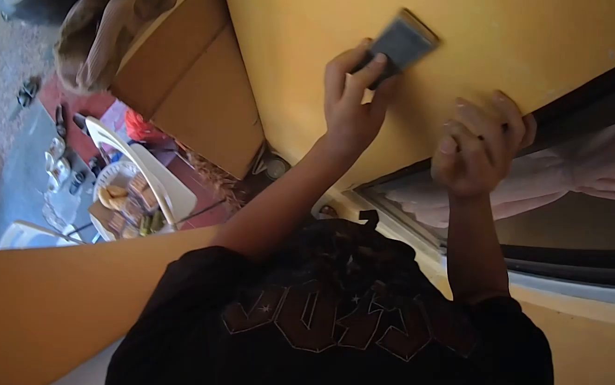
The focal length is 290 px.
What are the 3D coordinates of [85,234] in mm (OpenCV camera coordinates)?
(-1026, 240, 1038)

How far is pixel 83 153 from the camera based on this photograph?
1696 mm

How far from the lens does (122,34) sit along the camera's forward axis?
0.764 feet

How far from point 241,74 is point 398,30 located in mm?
458

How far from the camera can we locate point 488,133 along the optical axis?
22.0 cm

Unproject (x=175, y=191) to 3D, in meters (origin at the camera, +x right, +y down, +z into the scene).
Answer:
(-0.493, 0.006, 0.991)

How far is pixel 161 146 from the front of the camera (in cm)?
133.4

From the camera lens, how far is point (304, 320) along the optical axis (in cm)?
23.2

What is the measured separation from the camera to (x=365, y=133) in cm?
31.5

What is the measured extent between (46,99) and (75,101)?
0.445 metres

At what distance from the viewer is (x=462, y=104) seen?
8.74 inches

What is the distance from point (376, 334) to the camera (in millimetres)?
227

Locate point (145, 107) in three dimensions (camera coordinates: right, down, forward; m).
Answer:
(-0.242, -0.122, 0.363)

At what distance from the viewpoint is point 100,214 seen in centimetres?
95.9
